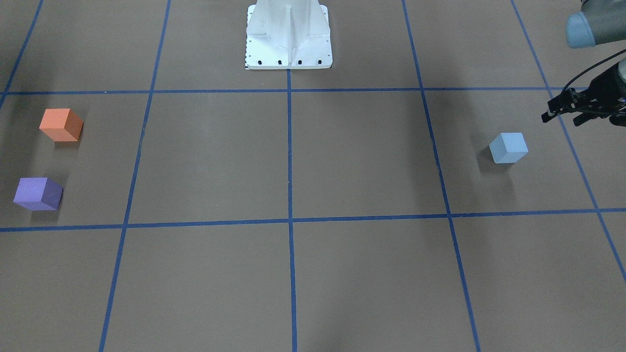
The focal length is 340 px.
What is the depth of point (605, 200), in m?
0.893
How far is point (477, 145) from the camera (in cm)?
95.5
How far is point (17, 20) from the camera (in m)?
1.053
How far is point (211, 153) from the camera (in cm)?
89.6
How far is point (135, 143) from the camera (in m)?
0.901
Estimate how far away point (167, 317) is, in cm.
73.0
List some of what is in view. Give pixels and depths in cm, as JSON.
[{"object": "orange foam block", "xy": [59, 124], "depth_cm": 84.2}]
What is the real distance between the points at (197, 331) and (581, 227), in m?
0.966
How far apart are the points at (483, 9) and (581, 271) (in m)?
0.898
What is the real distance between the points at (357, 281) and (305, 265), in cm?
12.5
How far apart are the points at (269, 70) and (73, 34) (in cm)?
62.4
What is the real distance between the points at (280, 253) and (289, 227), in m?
0.067
